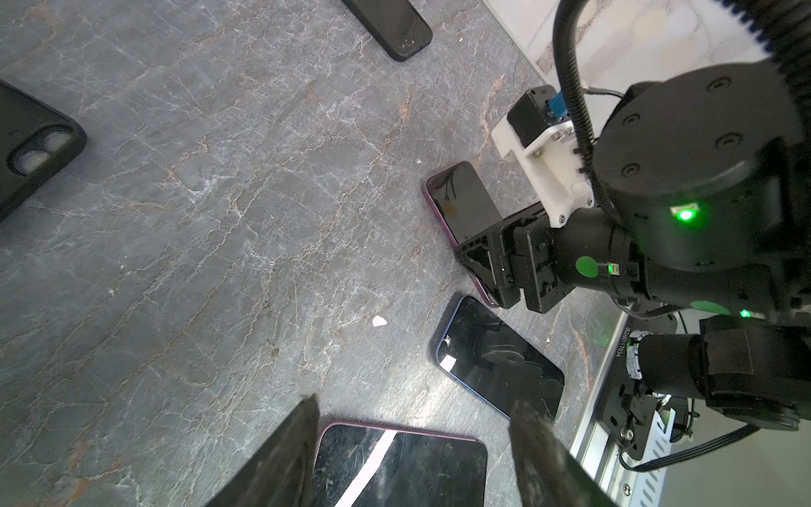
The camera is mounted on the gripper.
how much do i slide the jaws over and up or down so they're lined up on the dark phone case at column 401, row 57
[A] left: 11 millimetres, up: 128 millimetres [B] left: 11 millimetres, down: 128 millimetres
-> A
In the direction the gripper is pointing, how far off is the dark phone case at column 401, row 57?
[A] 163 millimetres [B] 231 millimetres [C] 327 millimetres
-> C
